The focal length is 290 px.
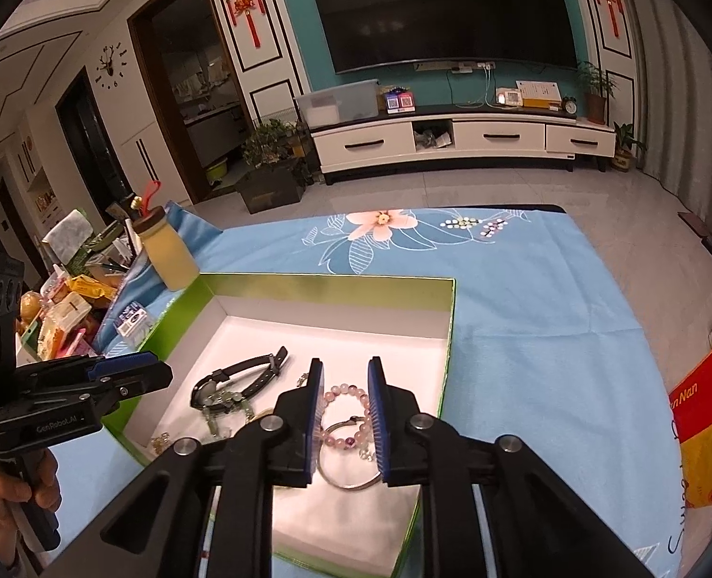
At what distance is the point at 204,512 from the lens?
0.053 m

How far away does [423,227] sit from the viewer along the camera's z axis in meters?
0.410

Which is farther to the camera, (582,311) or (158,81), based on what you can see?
(158,81)

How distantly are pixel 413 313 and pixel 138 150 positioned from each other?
10.140ft

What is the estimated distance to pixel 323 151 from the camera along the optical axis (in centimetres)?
165.2

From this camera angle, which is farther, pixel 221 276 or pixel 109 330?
pixel 109 330

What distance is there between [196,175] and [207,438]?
284.2 cm

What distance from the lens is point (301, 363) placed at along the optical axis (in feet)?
0.891

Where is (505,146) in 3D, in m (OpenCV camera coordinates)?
(0.898, -0.852, 1.439)

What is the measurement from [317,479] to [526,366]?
0.193 meters

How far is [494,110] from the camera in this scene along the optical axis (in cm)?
133.0

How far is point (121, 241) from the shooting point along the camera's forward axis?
0.429m

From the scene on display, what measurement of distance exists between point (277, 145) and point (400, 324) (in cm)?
188.2

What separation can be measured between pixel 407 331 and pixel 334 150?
1.647 m

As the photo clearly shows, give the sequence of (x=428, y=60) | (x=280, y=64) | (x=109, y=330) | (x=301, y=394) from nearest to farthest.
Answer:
(x=301, y=394), (x=109, y=330), (x=428, y=60), (x=280, y=64)

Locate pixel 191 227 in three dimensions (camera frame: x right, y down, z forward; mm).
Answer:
(-312, -119, 486)

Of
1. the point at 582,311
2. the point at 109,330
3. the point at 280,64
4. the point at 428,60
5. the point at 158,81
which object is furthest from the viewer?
the point at 158,81

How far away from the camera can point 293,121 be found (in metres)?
1.795

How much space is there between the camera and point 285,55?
4.767 feet

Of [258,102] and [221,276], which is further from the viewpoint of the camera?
[258,102]

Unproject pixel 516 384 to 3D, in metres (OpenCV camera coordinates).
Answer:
(0.133, 0.078, 0.206)

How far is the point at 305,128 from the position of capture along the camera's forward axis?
1.719 meters

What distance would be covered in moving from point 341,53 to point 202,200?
1.865m
